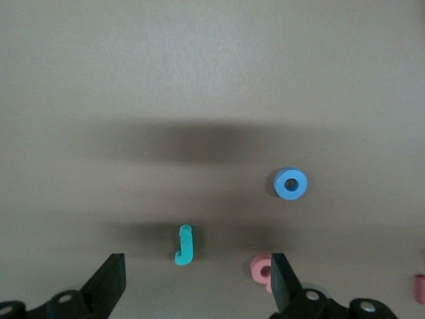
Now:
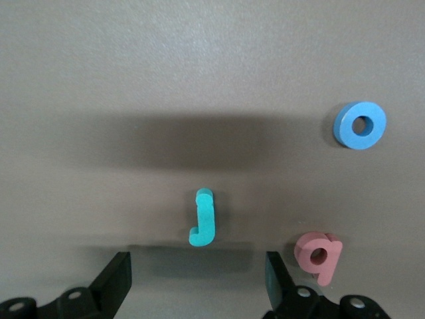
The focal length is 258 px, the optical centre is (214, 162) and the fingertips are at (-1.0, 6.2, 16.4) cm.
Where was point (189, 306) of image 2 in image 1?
[174, 308]
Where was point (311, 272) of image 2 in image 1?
[261, 282]
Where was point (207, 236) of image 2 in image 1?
[187, 257]
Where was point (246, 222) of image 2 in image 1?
[215, 247]
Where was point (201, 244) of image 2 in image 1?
[183, 263]
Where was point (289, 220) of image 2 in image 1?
[245, 245]
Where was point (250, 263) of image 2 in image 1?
[218, 277]
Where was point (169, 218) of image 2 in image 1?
[160, 245]
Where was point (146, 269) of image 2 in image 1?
[137, 281]
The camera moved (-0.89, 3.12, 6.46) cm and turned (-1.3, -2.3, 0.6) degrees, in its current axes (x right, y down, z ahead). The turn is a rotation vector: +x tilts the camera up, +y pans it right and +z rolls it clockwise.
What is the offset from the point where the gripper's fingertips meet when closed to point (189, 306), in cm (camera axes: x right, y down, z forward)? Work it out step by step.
Same point in image 1: (174, 308)
Lens distortion: small
Without the rotation = (174, 308) rotated by (1.3, 2.3, -0.6) degrees = (186, 300)
Parallax in y = 300 - 306 = -6 px, too small to triangulate
Depth ≈ 16.9 cm
Right of the camera = (x - centre x) × depth / focal length = (189 - 214) × 16.9 / 258 = -1.6 cm
Down from the camera = (y - centre y) × depth / focal length = (306 - 162) × 16.9 / 258 = 9.4 cm
Offset = (right, down, depth) - fingertips = (-1.6, 9.4, 16.9) - (-1.0, 6.2, 16.4) = (-0.6, 3.2, 0.5) cm
Would closing now pinch that exact spot? no
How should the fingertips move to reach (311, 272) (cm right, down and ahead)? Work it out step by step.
Same point in image 1: (261, 282)
Lens distortion: small
Without the rotation = (261, 282) rotated by (1.3, 2.3, -0.6) degrees = (272, 275)
Parallax in x = 272 - 311 = -39 px
Pixels from centre = 272 - 214 = 58 px
Depth = (focal length × move right - pixels from centre × move ahead) / parallax = (258 × (-0.89) - 58 × 6.46) / (-39) = (-229.62 - 374.68) / (-39) = -604.3 / (-39) = 15.5 cm
Right of the camera = (x - centre x) × depth / focal length = (311 - 214) × 15.5 / 258 = 5.8 cm
Down from the camera = (y - centre y) × depth / focal length = (272 - 162) × 15.5 / 258 = 6.6 cm
Offset = (right, down, depth) - fingertips = (5.8, 6.6, 15.5) - (-1.0, 6.2, 16.4) = (6.8, 0.4, -0.9) cm
Would closing now pinch that exact spot? no
